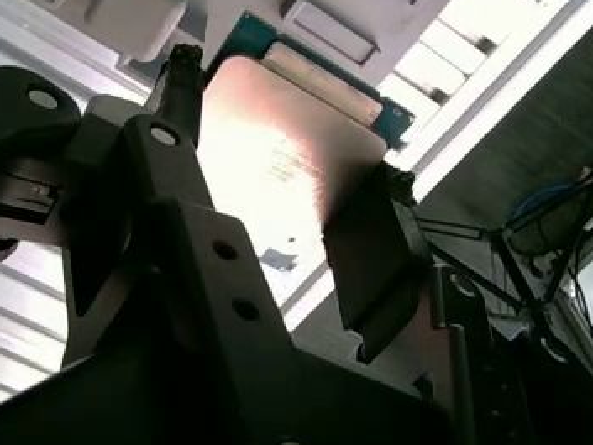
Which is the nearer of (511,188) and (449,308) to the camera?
(449,308)

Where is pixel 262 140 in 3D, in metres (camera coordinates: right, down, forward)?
(-0.007, -0.018, 0.143)

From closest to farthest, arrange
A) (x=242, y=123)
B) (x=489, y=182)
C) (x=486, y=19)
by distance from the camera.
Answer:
(x=242, y=123)
(x=486, y=19)
(x=489, y=182)

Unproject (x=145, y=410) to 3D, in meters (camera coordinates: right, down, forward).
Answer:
(-0.016, 0.020, 0.071)

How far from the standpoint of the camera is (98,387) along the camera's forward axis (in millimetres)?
70

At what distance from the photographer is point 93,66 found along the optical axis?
0.389 meters

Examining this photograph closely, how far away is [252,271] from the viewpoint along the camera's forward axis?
8.5 centimetres

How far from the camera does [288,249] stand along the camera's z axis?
0.162 m

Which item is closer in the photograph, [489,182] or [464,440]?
[464,440]

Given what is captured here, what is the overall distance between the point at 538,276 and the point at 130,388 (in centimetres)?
157.9

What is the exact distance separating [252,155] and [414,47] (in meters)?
0.280

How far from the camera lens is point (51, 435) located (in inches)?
2.46

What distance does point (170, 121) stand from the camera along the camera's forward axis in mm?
118

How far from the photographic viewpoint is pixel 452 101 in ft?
1.380

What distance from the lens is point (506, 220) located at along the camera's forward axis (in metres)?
1.553

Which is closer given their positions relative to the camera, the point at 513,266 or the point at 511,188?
the point at 513,266

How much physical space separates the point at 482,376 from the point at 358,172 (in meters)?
0.066

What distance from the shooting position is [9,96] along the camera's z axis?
3.81 inches

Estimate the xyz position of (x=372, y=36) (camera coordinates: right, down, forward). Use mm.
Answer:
(43, -107, 383)

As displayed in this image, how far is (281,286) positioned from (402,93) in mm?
169

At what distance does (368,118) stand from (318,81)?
0.046ft

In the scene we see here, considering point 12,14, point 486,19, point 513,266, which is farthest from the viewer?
point 513,266

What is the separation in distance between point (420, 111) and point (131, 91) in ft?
0.590
